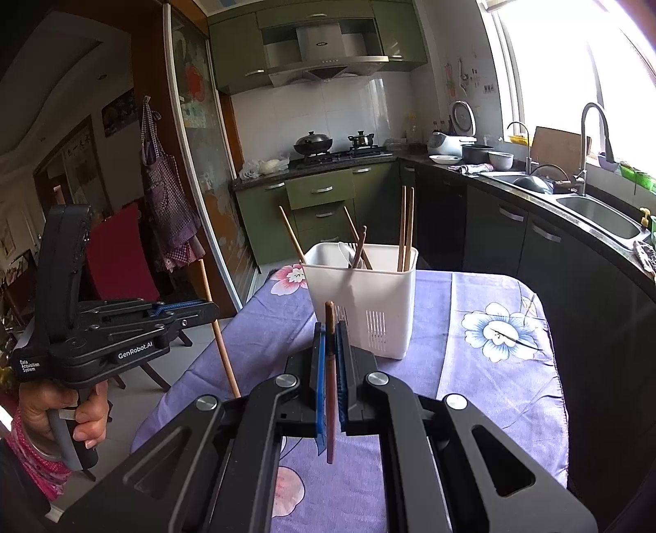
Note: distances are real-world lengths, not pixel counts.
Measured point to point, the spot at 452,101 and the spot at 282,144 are 5.1 feet apart.
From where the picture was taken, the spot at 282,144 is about 6.9 feet away.
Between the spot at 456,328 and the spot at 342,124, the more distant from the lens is the spot at 342,124.
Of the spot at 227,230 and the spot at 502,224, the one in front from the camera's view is the spot at 502,224.
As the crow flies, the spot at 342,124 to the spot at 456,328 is 7.3 feet.
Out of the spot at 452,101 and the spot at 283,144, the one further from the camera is the spot at 283,144.
